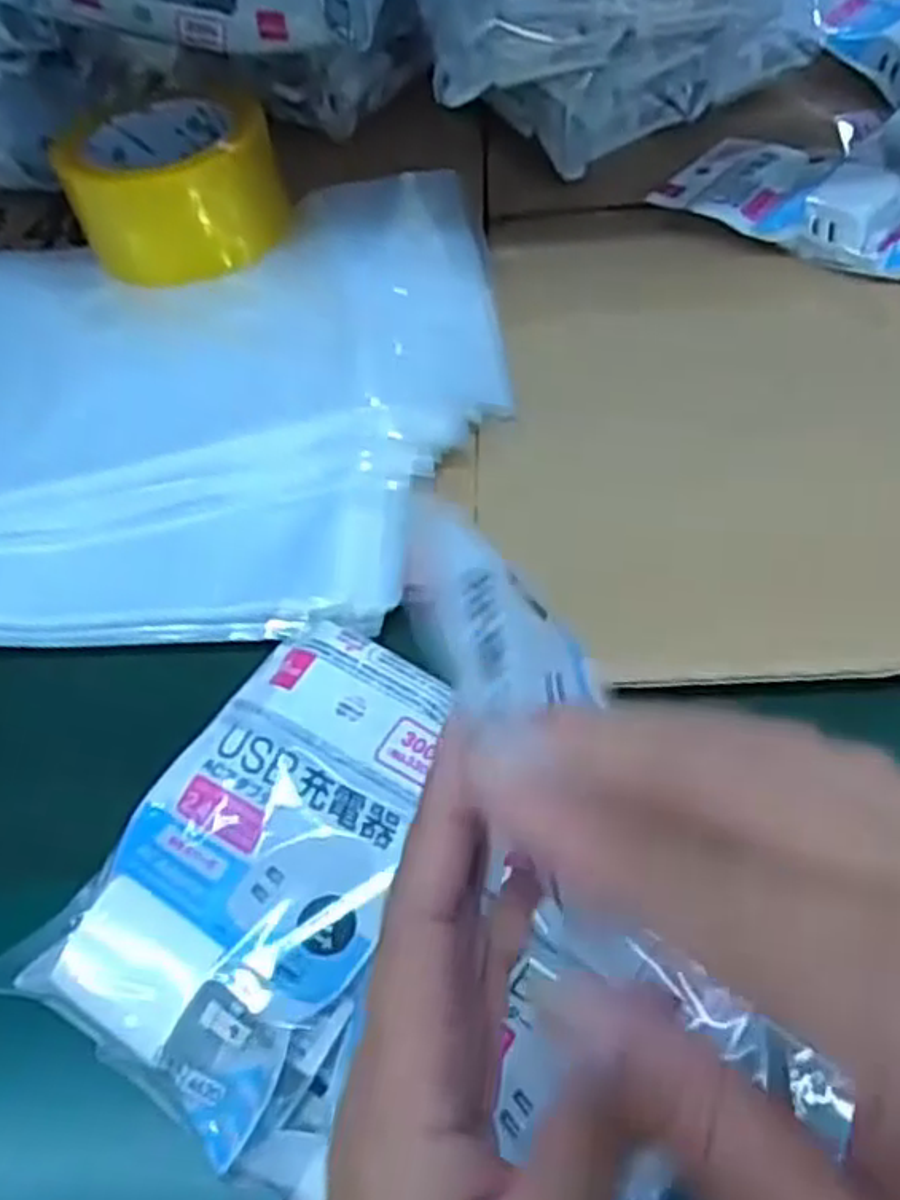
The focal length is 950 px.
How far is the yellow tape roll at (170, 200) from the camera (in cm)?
51.1
